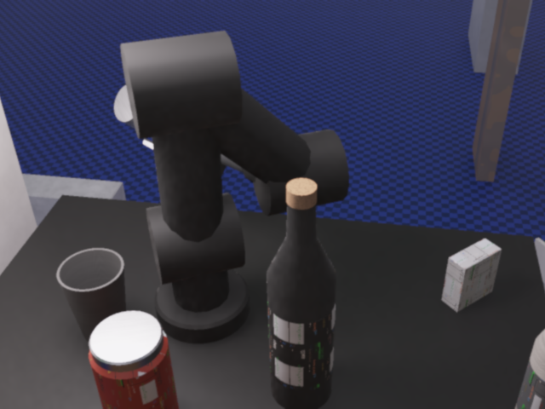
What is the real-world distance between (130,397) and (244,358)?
0.661 feet

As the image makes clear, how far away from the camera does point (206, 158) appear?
28.93 inches

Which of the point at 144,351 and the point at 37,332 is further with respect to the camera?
the point at 37,332

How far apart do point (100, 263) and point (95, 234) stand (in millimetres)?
205

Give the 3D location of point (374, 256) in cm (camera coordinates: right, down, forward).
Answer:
(15.8, 8.1, 102.3)

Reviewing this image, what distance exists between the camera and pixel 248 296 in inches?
36.01

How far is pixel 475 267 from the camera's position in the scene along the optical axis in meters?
0.888

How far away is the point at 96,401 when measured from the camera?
0.817 metres

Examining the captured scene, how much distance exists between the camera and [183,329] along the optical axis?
0.871 metres

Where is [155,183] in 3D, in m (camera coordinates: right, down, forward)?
(-0.502, -0.090, 2.866)

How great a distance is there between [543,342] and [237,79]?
0.412 m

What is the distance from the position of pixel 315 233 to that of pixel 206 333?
275mm

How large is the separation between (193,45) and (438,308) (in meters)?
0.509

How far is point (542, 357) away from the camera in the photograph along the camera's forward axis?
671mm

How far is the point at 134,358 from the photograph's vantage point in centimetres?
67.7

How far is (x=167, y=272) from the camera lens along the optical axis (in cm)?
81.6

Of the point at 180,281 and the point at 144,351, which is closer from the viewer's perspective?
the point at 144,351

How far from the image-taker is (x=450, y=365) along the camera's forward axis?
844mm

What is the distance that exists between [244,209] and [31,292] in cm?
173.8

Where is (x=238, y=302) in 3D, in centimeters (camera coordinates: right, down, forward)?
(-4.7, 13.3, 90.0)
